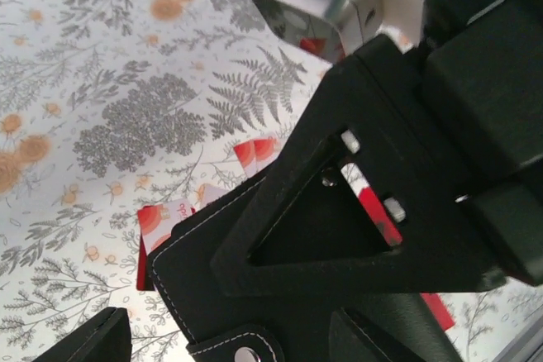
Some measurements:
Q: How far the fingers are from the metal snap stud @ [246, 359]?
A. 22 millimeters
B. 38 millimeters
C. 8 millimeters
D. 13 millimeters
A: B.
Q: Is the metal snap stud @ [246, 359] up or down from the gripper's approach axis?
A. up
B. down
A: B.
